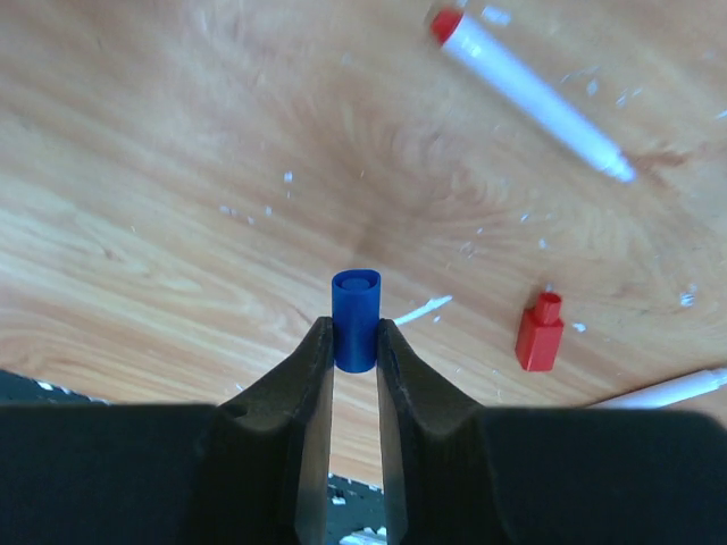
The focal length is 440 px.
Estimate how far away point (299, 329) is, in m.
0.18
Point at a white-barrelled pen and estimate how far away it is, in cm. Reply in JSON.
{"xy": [462, 39], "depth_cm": 12.0}
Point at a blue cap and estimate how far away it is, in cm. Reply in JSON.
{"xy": [357, 288], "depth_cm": 13.7}
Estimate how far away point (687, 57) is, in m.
0.13
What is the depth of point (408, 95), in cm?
13.6
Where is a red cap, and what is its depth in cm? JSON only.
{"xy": [445, 23], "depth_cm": 11.9}
